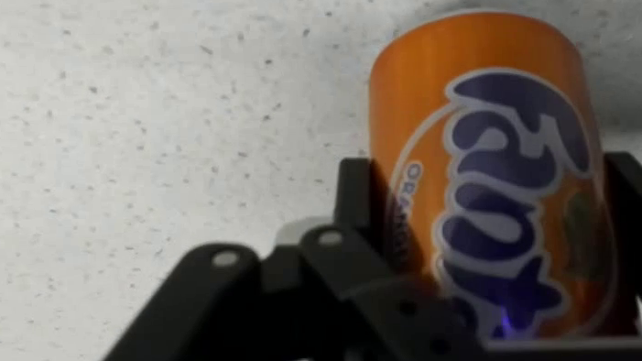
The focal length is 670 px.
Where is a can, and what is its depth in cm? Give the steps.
Location: (479, 99)
Edge pixels: (384, 207), (603, 162)
Span in pixels = sqrt((603 - 384)^2 + (207 - 162)^2) = 224 px
Physical span ≈ 4.9 cm
Distance = focal length * physical span / span in pixels = 670 * 4.9 / 224 = 14.7 cm
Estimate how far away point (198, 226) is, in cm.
24.7
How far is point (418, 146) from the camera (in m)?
0.14
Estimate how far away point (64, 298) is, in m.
0.29
